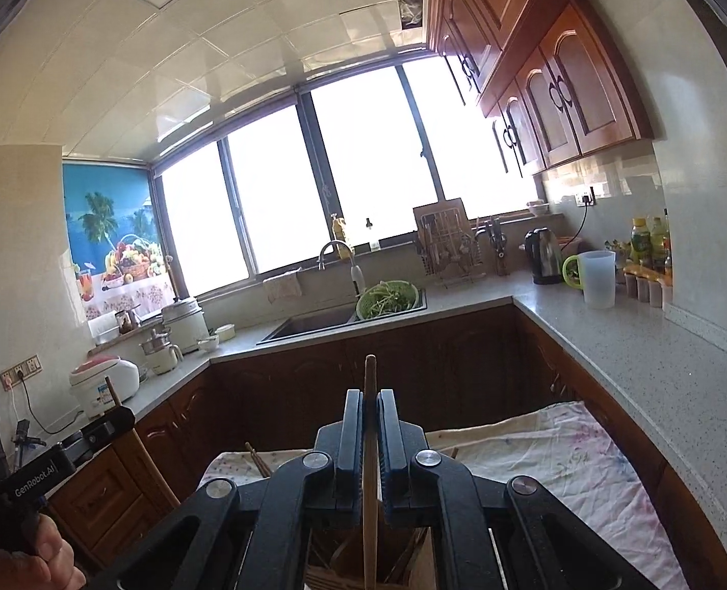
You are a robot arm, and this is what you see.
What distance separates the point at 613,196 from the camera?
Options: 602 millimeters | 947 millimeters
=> 947 millimeters
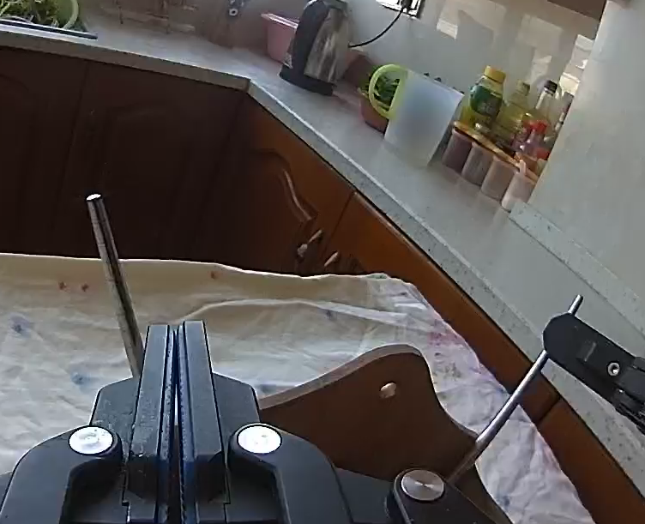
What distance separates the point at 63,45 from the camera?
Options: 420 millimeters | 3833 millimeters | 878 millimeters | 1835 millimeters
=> 878 millimeters
